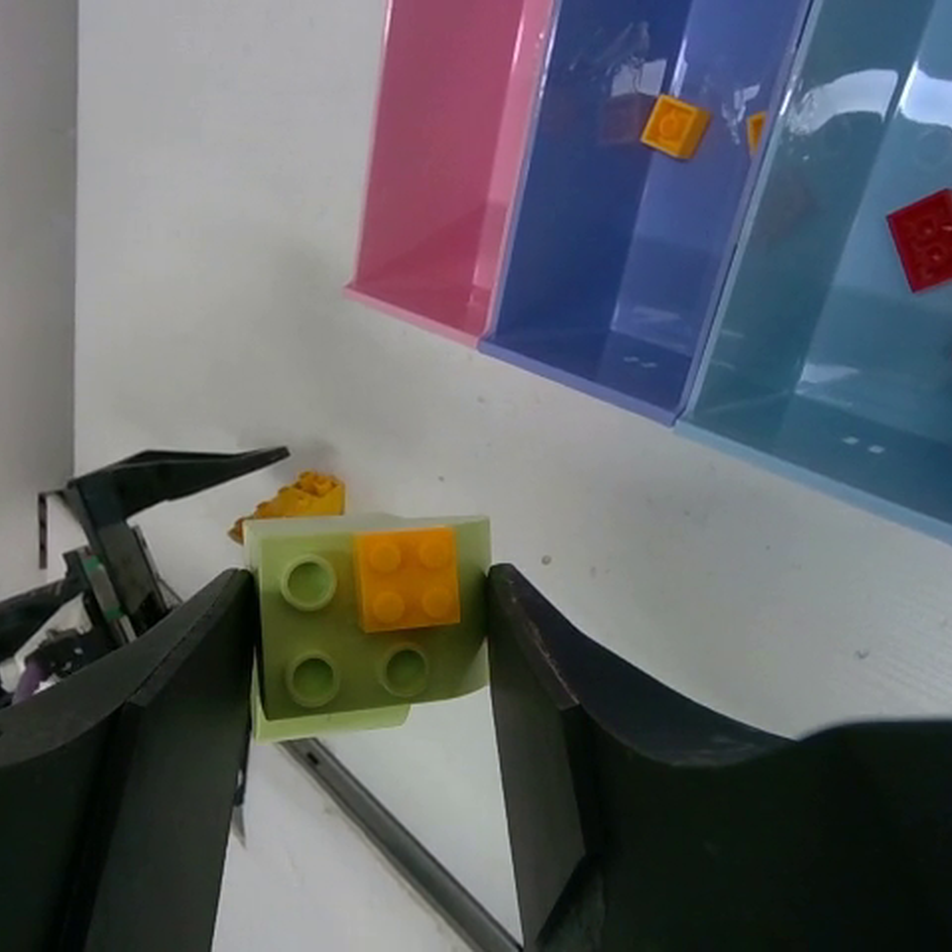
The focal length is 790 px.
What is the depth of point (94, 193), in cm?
62.8
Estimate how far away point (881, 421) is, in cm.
24.0
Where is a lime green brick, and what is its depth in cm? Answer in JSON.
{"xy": [324, 665], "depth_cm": 13.2}
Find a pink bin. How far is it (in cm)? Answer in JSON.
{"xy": [461, 78], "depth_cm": 30.2}
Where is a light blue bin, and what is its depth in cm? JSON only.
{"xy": [830, 381], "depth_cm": 25.0}
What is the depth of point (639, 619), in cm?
32.0
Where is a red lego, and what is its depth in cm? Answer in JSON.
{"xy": [937, 246], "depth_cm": 21.4}
